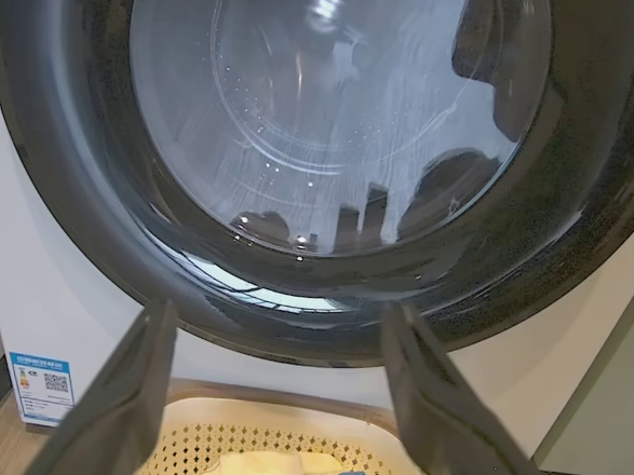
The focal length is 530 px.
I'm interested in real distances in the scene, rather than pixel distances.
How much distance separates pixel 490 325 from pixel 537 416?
0.188m

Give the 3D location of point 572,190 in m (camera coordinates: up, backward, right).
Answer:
(0.033, -0.389, 0.180)

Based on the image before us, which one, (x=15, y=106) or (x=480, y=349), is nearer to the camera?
(x=15, y=106)

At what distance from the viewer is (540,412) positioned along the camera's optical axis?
56.2 cm

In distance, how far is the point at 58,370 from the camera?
0.561m

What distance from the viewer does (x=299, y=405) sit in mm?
558

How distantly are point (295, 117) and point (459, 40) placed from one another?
13.0cm

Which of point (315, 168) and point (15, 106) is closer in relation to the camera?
point (15, 106)

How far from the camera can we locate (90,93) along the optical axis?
381 mm

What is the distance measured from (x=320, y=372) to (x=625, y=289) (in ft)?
0.942

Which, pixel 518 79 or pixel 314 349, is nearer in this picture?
pixel 518 79

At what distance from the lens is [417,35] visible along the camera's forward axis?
38.1cm

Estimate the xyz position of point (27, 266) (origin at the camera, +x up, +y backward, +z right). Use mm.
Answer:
(-27, -483, -272)

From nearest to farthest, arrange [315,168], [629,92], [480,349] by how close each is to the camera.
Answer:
[629,92] → [315,168] → [480,349]

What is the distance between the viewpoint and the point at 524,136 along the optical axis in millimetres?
393

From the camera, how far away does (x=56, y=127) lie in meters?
0.383

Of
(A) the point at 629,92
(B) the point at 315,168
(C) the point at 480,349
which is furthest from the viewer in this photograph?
(C) the point at 480,349

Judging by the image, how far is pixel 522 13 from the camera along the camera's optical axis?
1.180 feet

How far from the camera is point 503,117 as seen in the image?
0.399 metres

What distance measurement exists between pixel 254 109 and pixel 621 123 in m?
0.256

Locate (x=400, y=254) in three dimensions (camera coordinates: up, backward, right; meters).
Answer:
(-0.014, -0.439, 0.066)

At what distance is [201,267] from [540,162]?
273mm

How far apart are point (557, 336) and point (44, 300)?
488 mm
